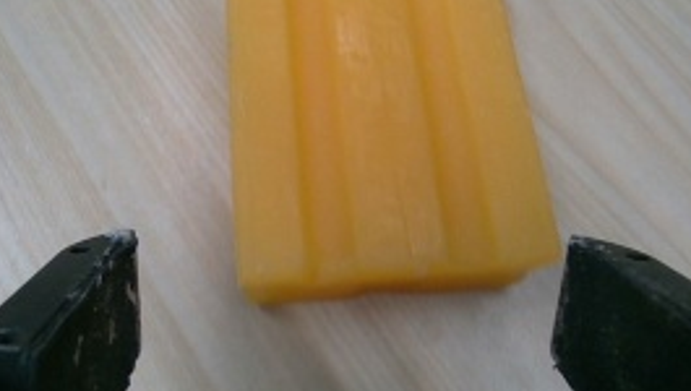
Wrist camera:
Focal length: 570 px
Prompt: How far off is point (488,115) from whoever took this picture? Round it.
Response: 14cm

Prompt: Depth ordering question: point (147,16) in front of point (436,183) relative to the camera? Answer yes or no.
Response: no

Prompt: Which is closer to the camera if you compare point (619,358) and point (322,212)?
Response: point (619,358)

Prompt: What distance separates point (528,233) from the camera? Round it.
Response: 13cm

